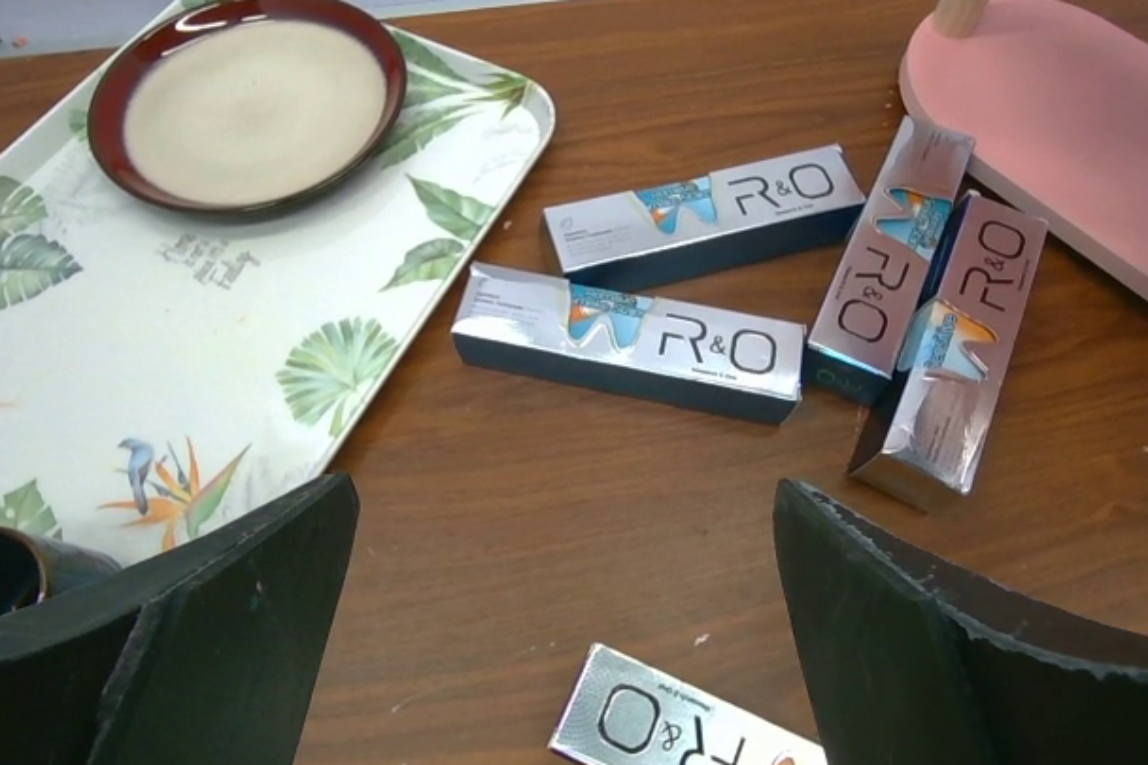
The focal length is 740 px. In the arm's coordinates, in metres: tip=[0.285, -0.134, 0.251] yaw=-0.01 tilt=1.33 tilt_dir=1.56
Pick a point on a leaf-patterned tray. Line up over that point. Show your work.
Leaf-patterned tray: pixel (185, 365)
Going straight down, the gripper lands at: (582, 653)
Error right in the image: about -0.226 m
Error up in the image: about 0.153 m
Image right, in the arm's axes = (cos(yaw), sin(yaw)) = (cos(-0.01), sin(-0.01)) = (1.000, -0.010)
Image up, in the arm's axes = (-sin(yaw), cos(yaw)) = (0.010, 1.000)
Move = error right * image right + error up * image up = -0.226 * (1.000, -0.010) + 0.153 * (0.010, 1.000) = (-0.224, 0.155) m
Target = tip + move = (0.285, -0.134) + (-0.224, 0.155) = (0.061, 0.021) m
Distance to move = sqrt((-0.224)^2 + 0.155^2) = 0.272 m
Lined up before moving (within 0.02 m)? 0.272 >= 0.02, so no
